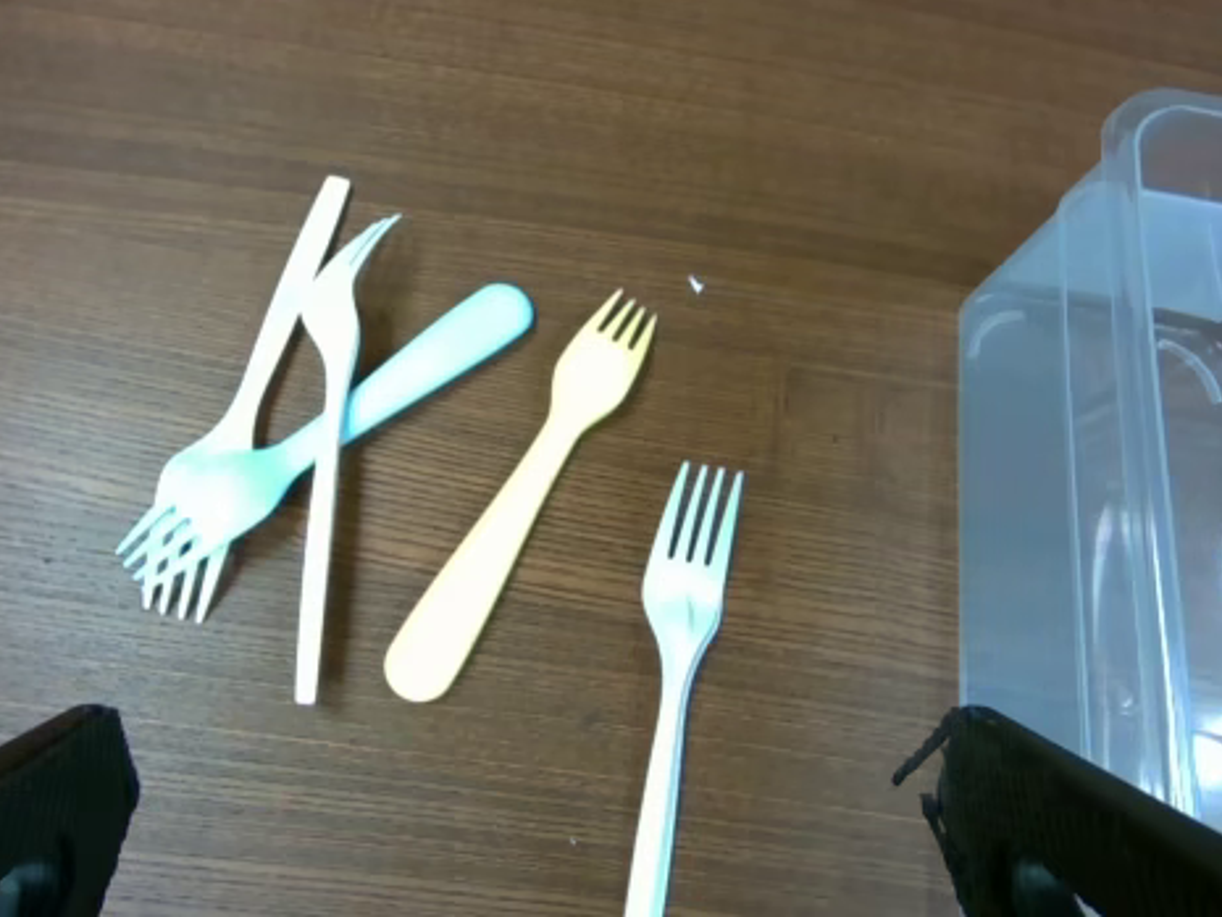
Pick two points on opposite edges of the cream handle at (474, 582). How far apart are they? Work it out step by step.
Actual span ≈ 10.5 cm
Opposite edges: (400, 695), (577, 428)
Span in the image = sqrt((577 - 400)^2 + (695 - 428)^2) = 320 px
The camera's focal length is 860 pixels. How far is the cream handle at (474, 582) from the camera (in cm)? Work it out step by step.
Distance from the camera = focal length * actual span / span in the image = 860 * 10.5 / 320 = 28.2 cm
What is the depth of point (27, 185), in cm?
30.9
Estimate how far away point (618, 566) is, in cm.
28.2
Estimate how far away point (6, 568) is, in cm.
26.5
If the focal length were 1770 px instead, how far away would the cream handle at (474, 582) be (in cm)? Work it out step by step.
Distance from the camera = focal length * actual span / span in the image = 1770 * 10.5 / 320 = 58.1 cm
